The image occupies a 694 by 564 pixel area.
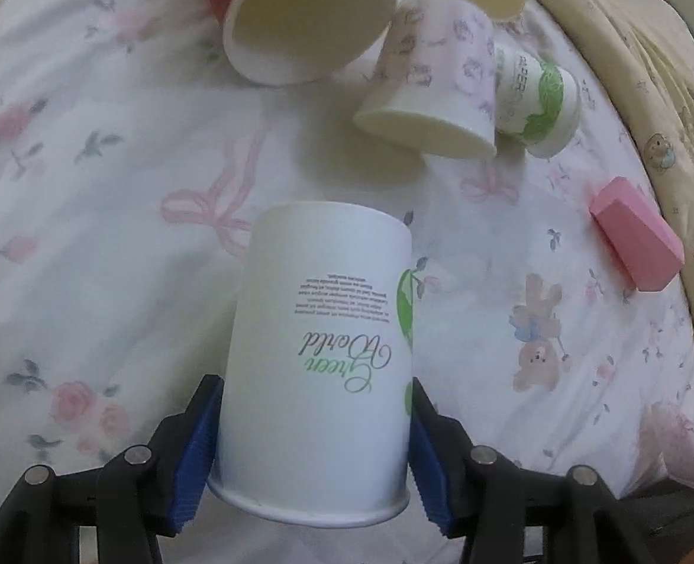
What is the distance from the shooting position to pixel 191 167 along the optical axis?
0.144 m

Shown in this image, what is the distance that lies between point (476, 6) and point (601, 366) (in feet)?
1.139

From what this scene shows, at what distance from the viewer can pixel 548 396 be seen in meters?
0.206

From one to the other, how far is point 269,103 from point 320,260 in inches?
4.59

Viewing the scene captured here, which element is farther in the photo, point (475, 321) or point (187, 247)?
point (475, 321)

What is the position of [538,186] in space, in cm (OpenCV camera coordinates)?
(14.7, -7.3, 24.4)

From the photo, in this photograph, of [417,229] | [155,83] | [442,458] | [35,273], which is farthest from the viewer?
[417,229]

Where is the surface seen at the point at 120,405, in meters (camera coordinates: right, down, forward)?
(-0.085, 0.047, 0.113)

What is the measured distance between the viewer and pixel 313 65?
17.1 centimetres

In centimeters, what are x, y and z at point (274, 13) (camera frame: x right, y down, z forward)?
(-2.9, -12.1, 12.9)

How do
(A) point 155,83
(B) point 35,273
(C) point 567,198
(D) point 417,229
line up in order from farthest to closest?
(C) point 567,198
(D) point 417,229
(A) point 155,83
(B) point 35,273

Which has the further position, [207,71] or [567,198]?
[567,198]

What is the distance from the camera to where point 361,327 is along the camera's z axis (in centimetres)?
8.9

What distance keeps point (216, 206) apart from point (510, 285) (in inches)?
6.90

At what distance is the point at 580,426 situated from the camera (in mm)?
215

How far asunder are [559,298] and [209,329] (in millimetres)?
231

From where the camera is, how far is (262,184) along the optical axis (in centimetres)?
15.8

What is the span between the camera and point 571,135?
19.3 cm

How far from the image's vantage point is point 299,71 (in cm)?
17.0

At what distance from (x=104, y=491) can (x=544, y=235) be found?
0.278m

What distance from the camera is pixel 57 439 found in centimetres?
9.5

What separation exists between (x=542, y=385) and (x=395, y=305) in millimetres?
169

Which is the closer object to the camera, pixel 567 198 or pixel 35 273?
pixel 35 273
